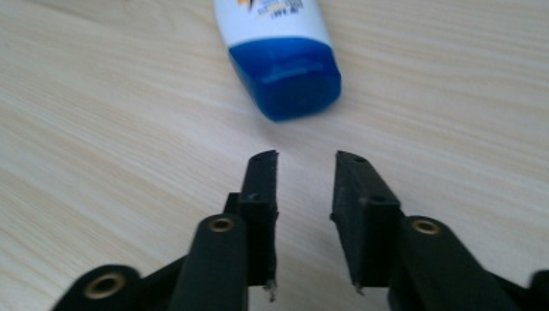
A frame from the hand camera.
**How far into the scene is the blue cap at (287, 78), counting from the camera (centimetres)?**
14.0 centimetres.

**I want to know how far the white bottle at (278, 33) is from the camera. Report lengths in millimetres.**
150 millimetres.

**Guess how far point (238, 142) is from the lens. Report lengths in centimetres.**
16.1 centimetres.

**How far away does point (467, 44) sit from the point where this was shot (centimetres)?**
18.0 centimetres.

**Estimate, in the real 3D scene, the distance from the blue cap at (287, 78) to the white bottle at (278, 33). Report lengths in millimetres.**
27 millimetres.

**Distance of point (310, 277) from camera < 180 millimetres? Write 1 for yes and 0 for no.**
1

